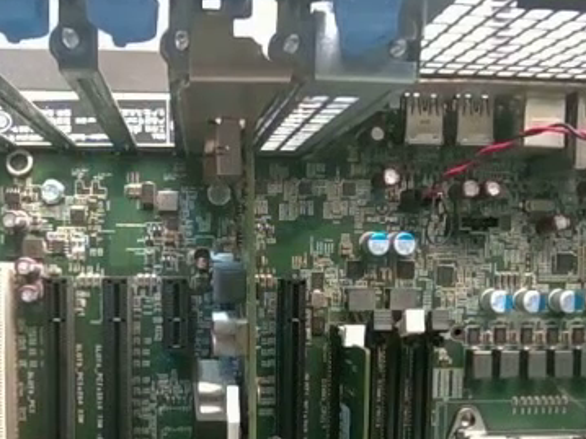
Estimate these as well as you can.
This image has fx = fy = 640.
Input: Roughly how far is point 263,39 from point 281,134 in the actual scene (metres)?
Output: roughly 0.065 m
Input: Roughly how far is point 444,43 from point 293,412 in the actual scene (metres)?
Output: roughly 0.131 m
Input: Roughly how far is point 69,340 from point 165,101 in the actual scene (metres)?
Output: roughly 0.091 m
Input: Of point 263,39 and point 281,134, which has the smaller depth?
Output: I'd say point 263,39.
Input: I want to know how far point 444,43 is from the camera. (Unit: metres)
Output: Maybe 0.172 m.
Input: How far off is point 165,101 from whoever took this picture (metres)?
Output: 0.231 m from the camera.
Input: Tell me the distance from the camera to point 293,412. (Unit: metres)
Output: Roughly 0.227 m from the viewpoint.
Input: please estimate depth for point 20,7
(Unit: metres)
Output: Its depth is about 0.105 m.
